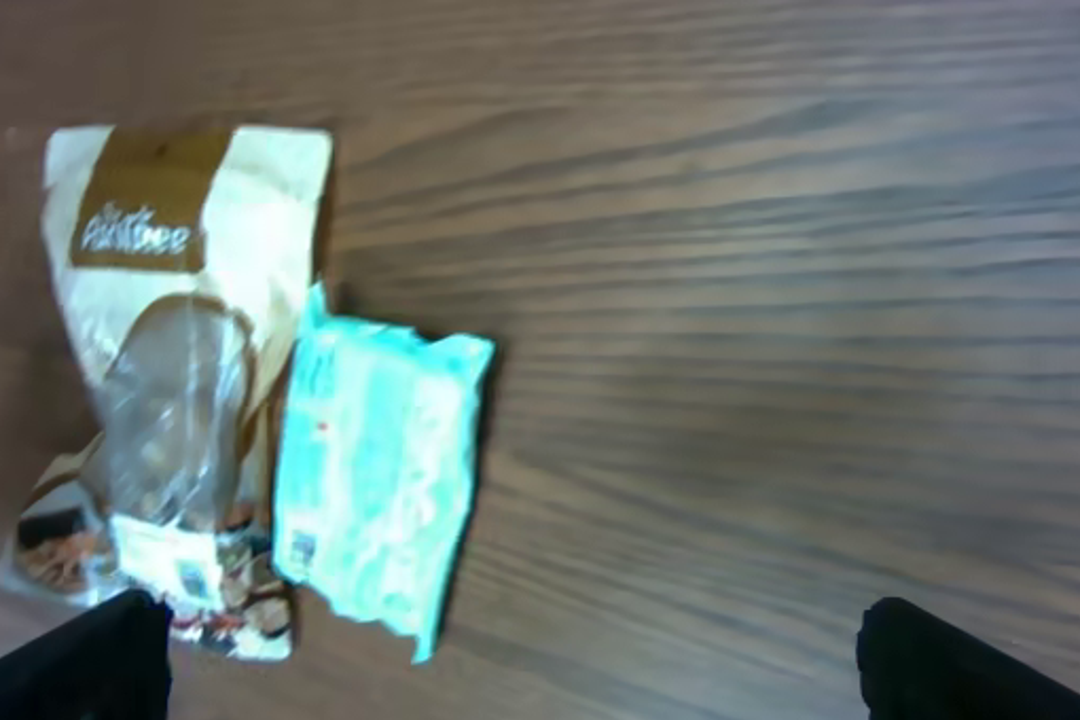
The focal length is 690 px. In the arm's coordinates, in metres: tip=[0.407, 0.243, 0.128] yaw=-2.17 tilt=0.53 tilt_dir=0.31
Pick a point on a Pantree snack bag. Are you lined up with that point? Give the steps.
Pantree snack bag: at (178, 210)
Where the gripper would land: (713, 448)
Offset right in the picture ≈ -0.204 m
Offset up in the picture ≈ 0.080 m
Picture right, in the arm's axes = (cos(yaw), sin(yaw)) = (cos(-2.17), sin(-2.17)) = (-0.564, -0.826)
Picture up, in the arm's axes = (-sin(yaw), cos(yaw)) = (0.826, -0.564)
Move = offset right × picture right + offset up × picture up = -0.204 × (-0.564, -0.826) + 0.080 × (0.826, -0.564) = (0.181, 0.123) m
New position = tip + move = (0.407, 0.243) + (0.181, 0.123) = (0.588, 0.366) m
Length of the move = √(0.181² + 0.123²) = 0.219 m
Lined up (within 0.02 m)? 0.219 ≥ 0.02, so no
